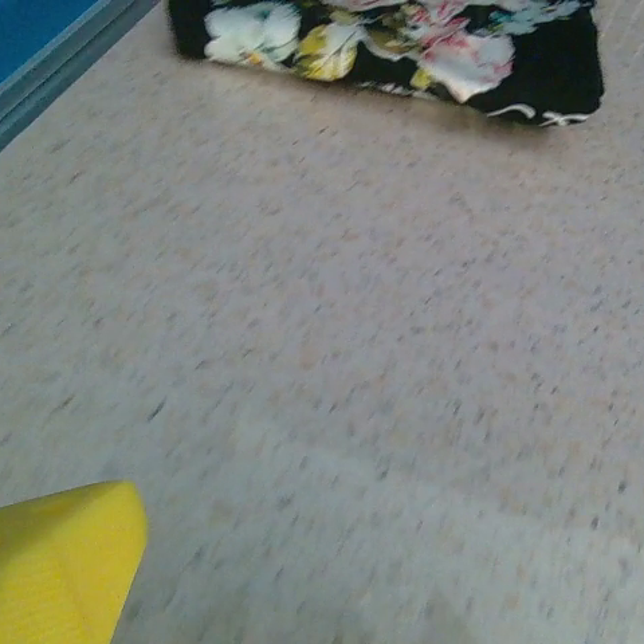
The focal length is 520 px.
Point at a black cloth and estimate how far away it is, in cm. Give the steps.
Pixel: (510, 59)
Edges: (220, 62), (599, 62)
Span in the image = 599 - 220 = 379 px
True span ~ 20.9 cm
Depth = focal length * true span / span in the image = 520 * 20.9 / 379 = 28.7 cm
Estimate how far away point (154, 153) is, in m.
0.257
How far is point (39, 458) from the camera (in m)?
0.177
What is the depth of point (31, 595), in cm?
6.8
